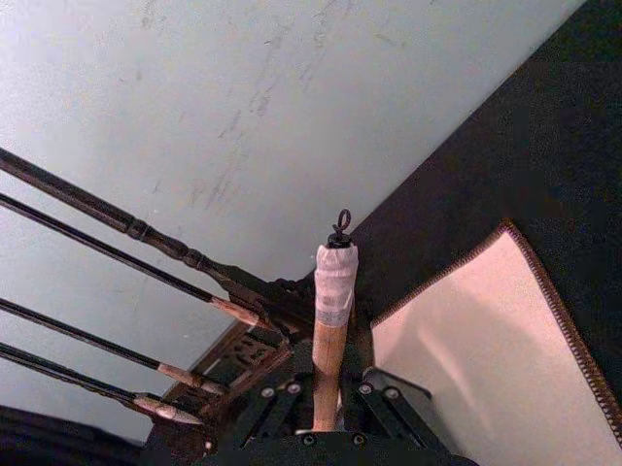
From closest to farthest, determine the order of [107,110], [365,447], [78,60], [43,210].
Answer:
1. [365,447]
2. [78,60]
3. [107,110]
4. [43,210]

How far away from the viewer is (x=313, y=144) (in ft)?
1.287

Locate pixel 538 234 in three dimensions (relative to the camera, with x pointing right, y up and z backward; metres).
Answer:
(0.138, -0.001, -0.228)

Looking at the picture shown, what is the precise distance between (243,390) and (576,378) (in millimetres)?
287

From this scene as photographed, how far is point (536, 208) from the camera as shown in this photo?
237 millimetres

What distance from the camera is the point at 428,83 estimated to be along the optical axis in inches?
13.56

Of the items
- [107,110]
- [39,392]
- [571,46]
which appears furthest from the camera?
[39,392]

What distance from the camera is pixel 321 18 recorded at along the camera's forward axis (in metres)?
0.316

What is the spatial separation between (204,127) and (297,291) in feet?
0.662

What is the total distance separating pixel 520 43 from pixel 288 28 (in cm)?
19.5

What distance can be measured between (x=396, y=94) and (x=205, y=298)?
0.247 meters

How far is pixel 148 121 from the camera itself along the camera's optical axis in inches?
15.28

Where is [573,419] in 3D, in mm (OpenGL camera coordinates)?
(116, -82, -166)

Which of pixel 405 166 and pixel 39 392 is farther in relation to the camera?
pixel 39 392

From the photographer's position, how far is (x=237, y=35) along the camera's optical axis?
329 millimetres

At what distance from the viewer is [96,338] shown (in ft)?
1.062

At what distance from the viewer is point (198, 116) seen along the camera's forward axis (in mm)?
381

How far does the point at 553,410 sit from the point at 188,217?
0.407 m

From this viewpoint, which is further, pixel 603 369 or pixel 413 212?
pixel 413 212

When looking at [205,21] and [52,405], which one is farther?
[52,405]

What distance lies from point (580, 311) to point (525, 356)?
3.5 cm

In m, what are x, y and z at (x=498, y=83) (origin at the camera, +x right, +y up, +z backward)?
(0.168, 0.134, -0.337)

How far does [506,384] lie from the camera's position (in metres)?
0.199
